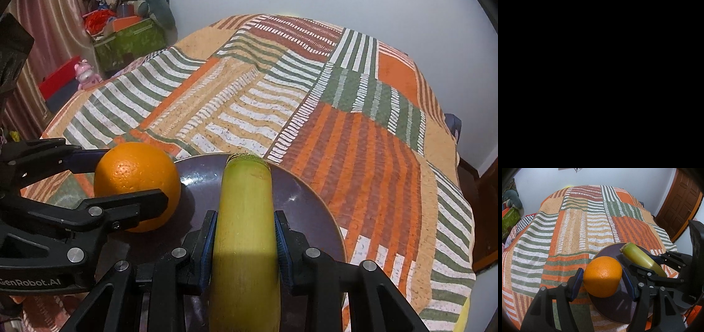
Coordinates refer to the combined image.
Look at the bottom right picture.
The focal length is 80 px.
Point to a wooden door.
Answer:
[678,205]

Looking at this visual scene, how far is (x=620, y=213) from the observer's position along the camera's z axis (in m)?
0.320

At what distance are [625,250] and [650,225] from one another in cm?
27.6

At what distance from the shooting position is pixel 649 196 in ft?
3.872

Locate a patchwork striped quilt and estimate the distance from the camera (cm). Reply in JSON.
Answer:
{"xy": [577, 228], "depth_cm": 21.4}

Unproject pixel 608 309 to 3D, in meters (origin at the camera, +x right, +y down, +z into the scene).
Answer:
(0.010, 0.110, 0.111)

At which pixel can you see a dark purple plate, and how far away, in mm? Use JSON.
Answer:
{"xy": [613, 305], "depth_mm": 118}

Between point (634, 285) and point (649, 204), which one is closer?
point (634, 285)

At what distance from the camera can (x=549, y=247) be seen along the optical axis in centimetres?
18.0

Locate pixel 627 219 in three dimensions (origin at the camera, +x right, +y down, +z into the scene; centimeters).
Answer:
(10.3, -12.7, 29.9)

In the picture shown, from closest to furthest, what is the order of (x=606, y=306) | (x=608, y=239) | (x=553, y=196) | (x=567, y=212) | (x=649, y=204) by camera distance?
(x=606, y=306) → (x=608, y=239) → (x=567, y=212) → (x=553, y=196) → (x=649, y=204)

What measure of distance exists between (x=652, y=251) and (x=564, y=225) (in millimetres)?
294

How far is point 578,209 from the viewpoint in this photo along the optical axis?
0.261 meters

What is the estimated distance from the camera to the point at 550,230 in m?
0.204

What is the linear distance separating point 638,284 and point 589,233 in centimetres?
18.2

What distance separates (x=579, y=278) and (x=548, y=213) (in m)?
0.291

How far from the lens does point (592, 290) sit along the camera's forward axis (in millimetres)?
91

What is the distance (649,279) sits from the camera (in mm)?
94

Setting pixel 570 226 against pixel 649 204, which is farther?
pixel 649 204

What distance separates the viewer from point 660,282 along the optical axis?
0.082 meters
